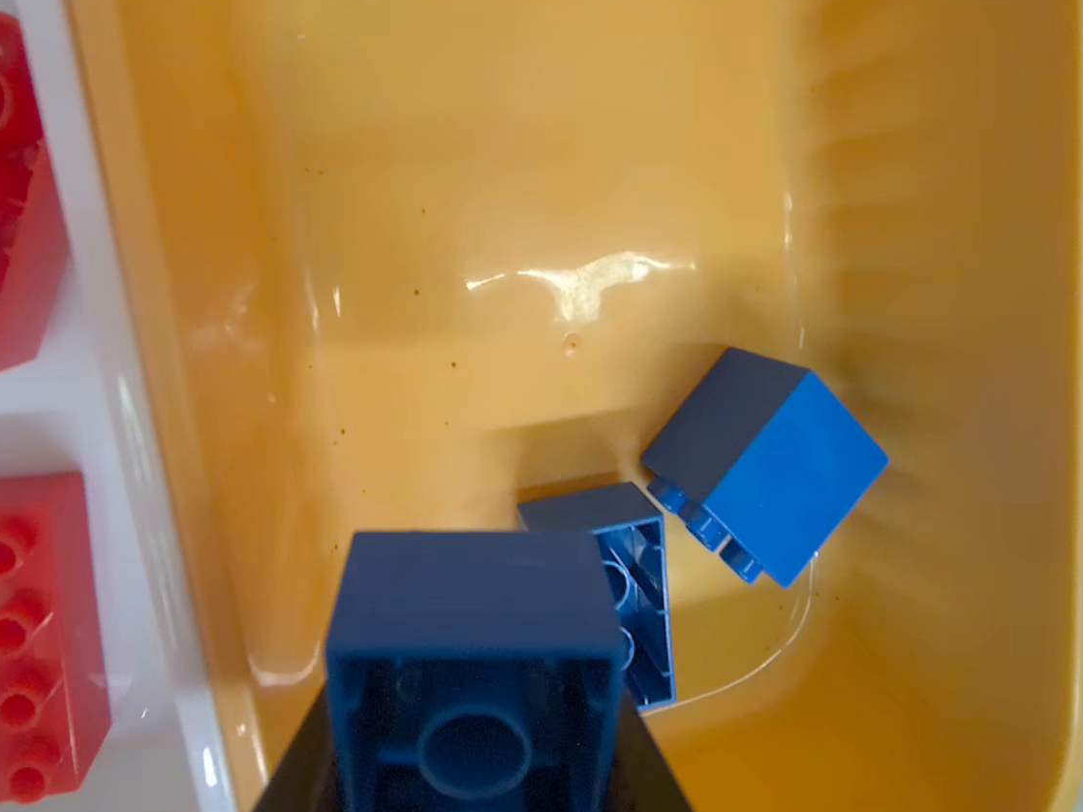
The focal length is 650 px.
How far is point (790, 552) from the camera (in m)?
0.15
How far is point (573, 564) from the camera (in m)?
0.08
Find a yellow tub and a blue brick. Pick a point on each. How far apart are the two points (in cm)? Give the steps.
Yellow tub: pixel (583, 69), depth ≈ 16.1 cm
Blue brick: pixel (764, 461), depth ≈ 14.8 cm
Gap across the image ≈ 9.6 cm
Depth gap = 16.1 - 14.8 = 1.3 cm
Straight-line distance = √(gap across the image² + depth gap²) = √(9.6² + 1.3²) = 9.7 cm
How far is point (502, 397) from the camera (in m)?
0.17
